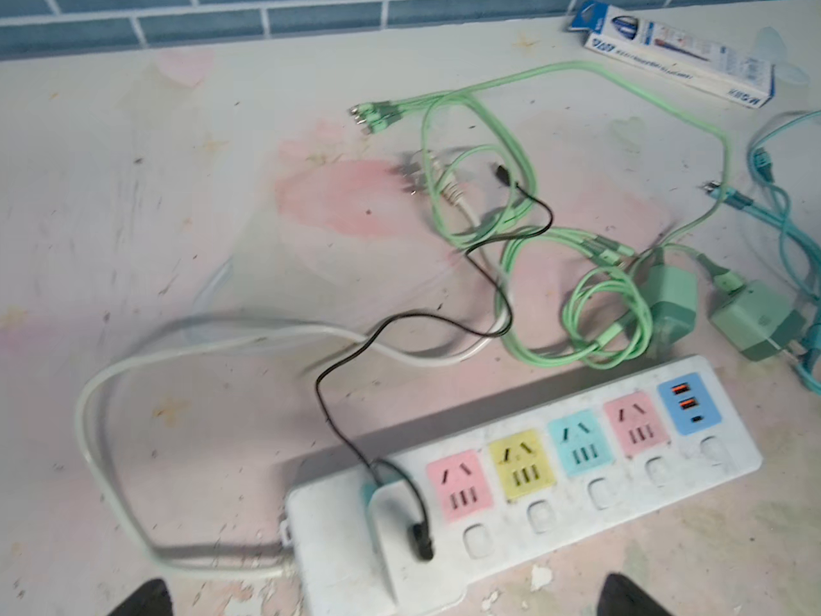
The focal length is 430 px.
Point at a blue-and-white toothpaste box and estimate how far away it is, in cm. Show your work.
Pixel: (707, 65)
Opposite edges: (574, 18), (773, 89)
Size in pixels = sqrt((773 - 574)^2 + (89 - 18)^2) = 211 px
Real size ≈ 20.3 cm
Distance = focal length * real size / size in pixels = 430 * 20.3 / 211 = 41.4 cm
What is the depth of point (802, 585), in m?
0.286
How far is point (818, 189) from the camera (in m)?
0.404
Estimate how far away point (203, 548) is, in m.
0.271
